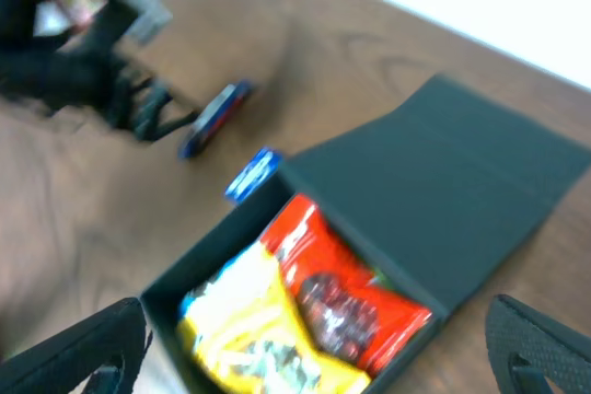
Q1. Which way does the box at x=438, y=184 travel if it's shoved outward, away from the photo's middle, right or left?
A1. right

Q2. If horizontal pixel positions are counted from the image's right edge, is the yellow packet at x=253, y=349's value larger or smaller than the gripper's?
A2. larger

